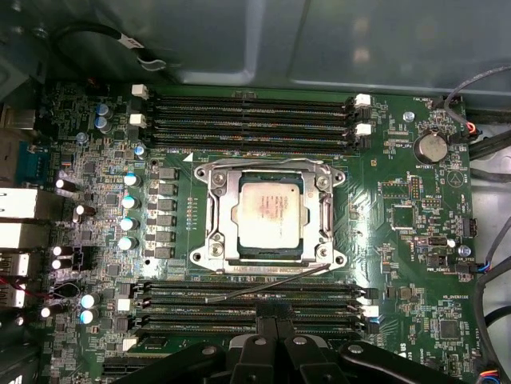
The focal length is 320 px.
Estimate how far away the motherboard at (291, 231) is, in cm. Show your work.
Real size: about 28.4 cm
Endpoints: (51, 233), (475, 230)
Apparent size = sqrt((475 - 51)^2 + (233 - 230)^2) = 424 px
Distance = focal length * real size / apparent size = 320 * 28.4 / 424 = 21.4 cm
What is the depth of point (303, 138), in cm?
21.9
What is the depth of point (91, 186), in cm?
21.0
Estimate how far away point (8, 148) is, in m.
0.190
